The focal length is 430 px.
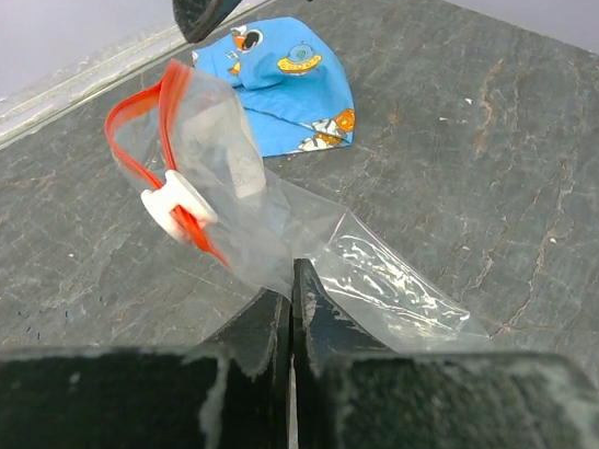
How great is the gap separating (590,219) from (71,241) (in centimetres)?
50.6

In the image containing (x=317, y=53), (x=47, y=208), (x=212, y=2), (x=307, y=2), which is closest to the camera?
(x=212, y=2)

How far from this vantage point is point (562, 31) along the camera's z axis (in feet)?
1.87

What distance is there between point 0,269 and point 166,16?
432 mm

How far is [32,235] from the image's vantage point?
44.3 centimetres

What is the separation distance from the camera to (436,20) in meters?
0.62

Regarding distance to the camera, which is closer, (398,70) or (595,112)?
(595,112)

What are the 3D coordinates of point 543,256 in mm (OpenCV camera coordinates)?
(216, 29, 376)

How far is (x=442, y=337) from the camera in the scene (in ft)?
1.11

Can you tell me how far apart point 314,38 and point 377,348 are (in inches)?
20.22

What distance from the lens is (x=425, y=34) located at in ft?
1.96

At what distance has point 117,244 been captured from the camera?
1.401 feet

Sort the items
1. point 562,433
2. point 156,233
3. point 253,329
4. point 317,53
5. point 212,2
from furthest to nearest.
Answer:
1. point 317,53
2. point 156,233
3. point 212,2
4. point 253,329
5. point 562,433

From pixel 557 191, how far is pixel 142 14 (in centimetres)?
58.9

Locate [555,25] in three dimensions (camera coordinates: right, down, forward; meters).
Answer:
(0.353, -0.274, 0.574)

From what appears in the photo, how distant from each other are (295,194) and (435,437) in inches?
16.24

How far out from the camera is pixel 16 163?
20.21 inches

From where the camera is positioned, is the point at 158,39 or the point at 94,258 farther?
the point at 158,39

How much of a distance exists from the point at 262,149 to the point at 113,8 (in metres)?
0.32

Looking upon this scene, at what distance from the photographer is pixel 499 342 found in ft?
1.10

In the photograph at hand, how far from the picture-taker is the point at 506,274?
0.37 meters

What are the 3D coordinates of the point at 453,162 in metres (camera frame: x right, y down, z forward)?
(0.164, -0.066, 0.451)
